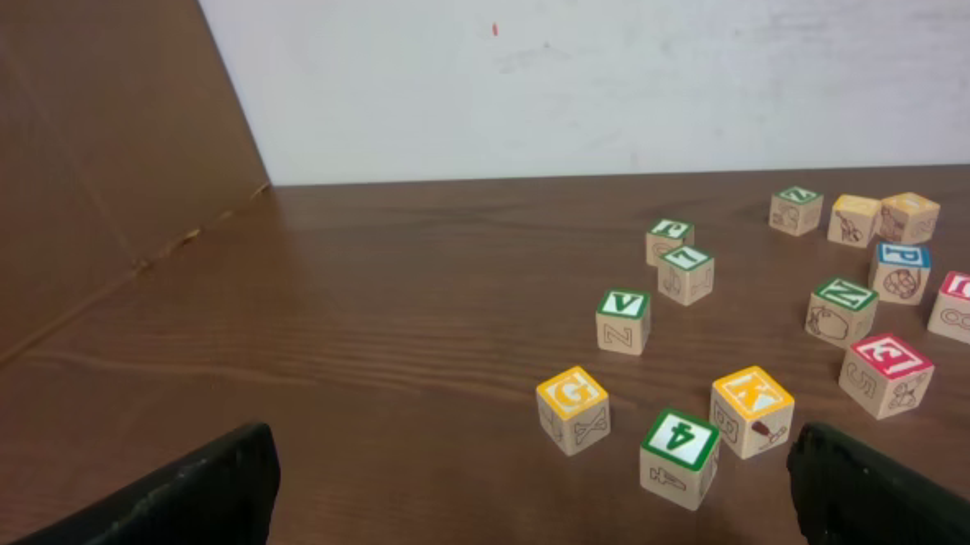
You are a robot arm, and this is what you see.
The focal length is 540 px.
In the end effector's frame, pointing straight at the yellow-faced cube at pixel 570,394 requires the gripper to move down.
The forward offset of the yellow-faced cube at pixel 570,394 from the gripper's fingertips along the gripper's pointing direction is 159 mm.
